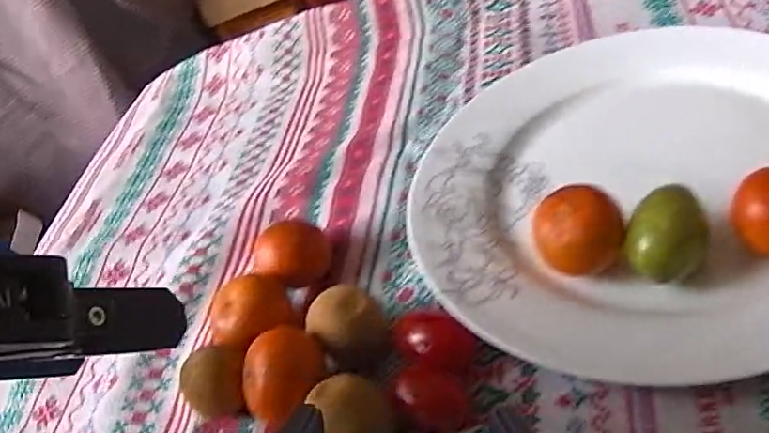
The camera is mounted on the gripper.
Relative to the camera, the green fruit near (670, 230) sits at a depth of 21 cm.
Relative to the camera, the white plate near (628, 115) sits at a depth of 29 cm.
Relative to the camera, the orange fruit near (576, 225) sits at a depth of 22 cm.
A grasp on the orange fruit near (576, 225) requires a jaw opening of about 3 cm.
